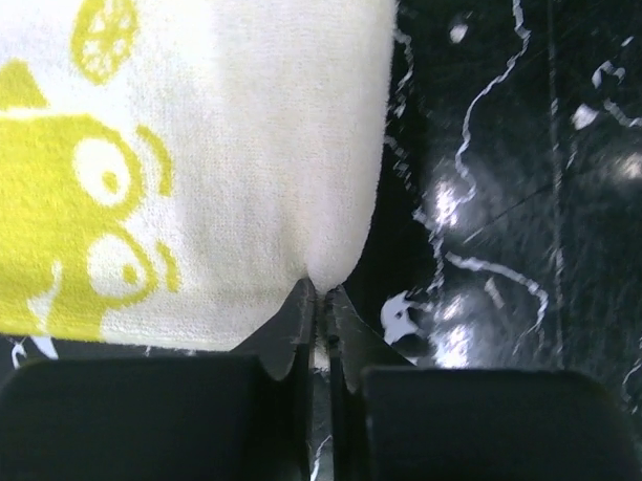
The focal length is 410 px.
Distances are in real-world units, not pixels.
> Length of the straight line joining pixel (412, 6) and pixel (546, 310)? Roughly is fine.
4 inches
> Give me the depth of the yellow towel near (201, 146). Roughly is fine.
5 inches
